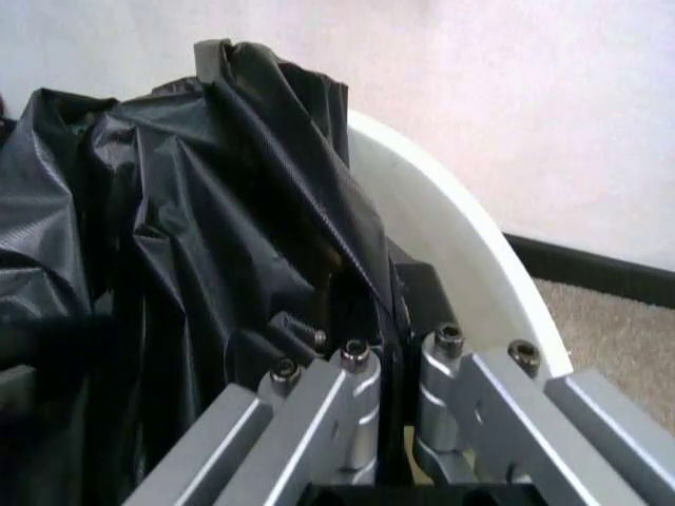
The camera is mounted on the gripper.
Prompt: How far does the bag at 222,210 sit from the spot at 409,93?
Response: approximately 30.2 centimeters

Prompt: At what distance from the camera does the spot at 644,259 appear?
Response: approximately 47.2 centimeters

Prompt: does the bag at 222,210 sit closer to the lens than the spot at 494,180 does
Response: yep

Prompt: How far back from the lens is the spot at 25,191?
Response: approximately 12.1 centimeters

